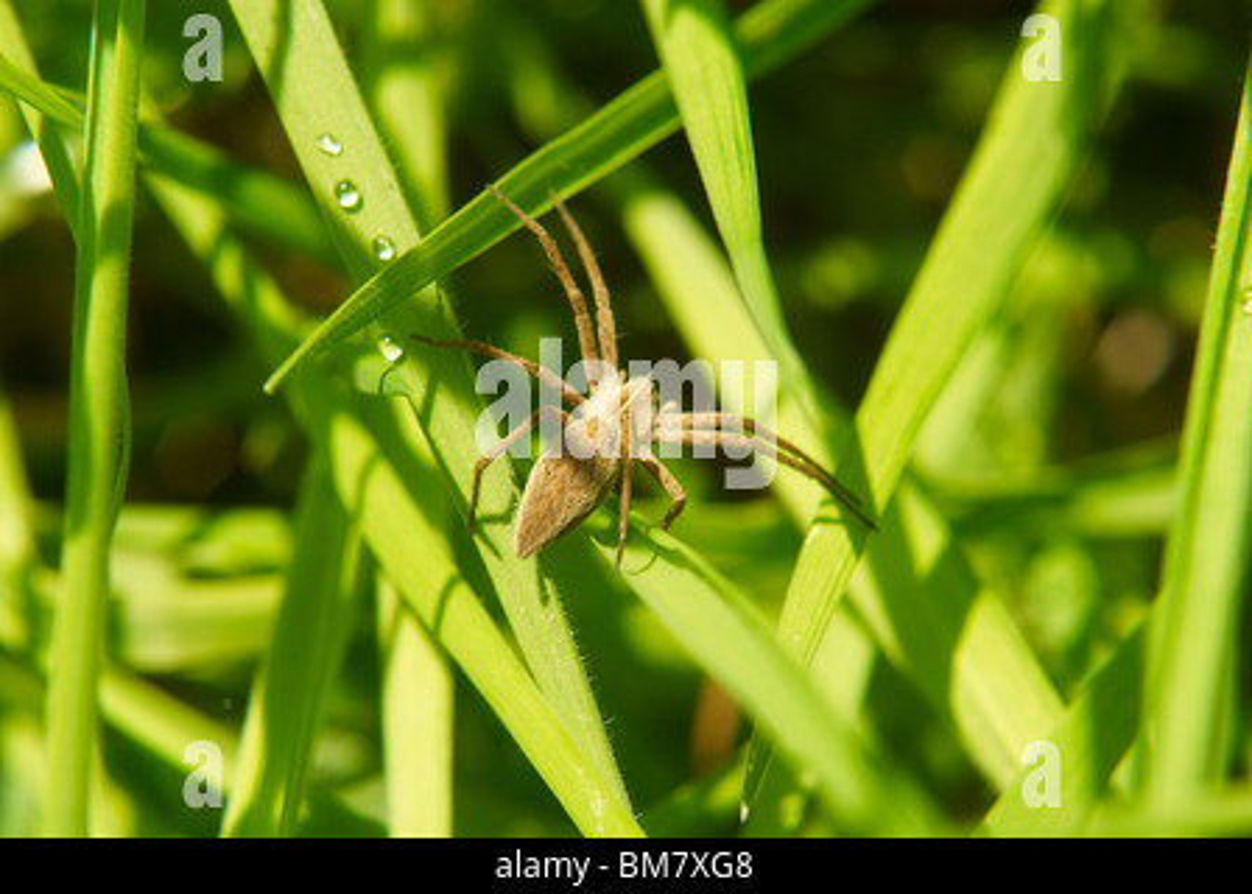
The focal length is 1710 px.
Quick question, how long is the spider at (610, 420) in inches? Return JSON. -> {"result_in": 1.2}
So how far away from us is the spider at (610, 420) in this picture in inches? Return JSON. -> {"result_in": 4.2}
